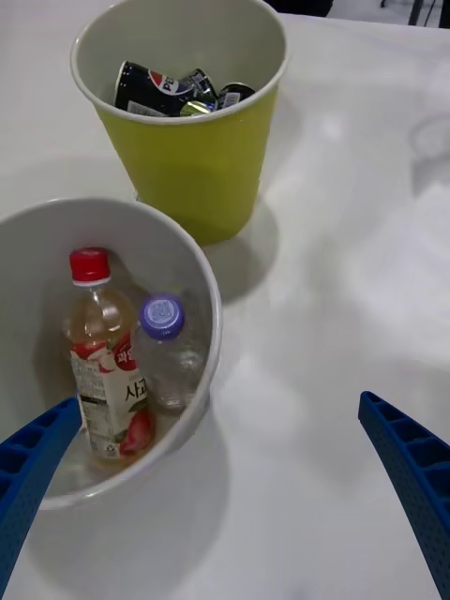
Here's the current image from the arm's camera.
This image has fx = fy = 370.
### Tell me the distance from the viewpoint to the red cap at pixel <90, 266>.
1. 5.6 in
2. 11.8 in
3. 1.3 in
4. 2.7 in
2.

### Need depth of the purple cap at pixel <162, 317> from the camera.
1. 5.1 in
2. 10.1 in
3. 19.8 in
2.

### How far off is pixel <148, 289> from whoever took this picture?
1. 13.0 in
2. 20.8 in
1.

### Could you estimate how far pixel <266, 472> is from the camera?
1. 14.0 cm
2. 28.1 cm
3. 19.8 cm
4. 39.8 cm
4.

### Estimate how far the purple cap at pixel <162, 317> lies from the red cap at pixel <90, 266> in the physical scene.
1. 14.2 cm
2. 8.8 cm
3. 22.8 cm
2.

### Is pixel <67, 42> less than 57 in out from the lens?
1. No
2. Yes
2.

